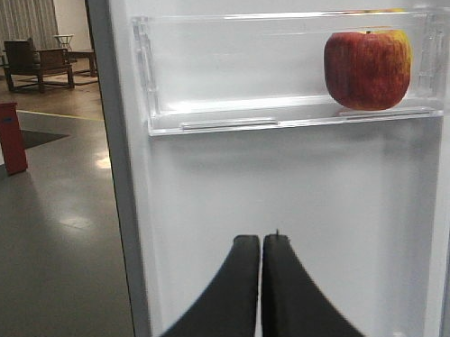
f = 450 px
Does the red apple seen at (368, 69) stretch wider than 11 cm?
no
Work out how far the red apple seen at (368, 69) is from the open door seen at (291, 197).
approximately 17.2 cm
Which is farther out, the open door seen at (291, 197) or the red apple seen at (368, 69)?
the open door
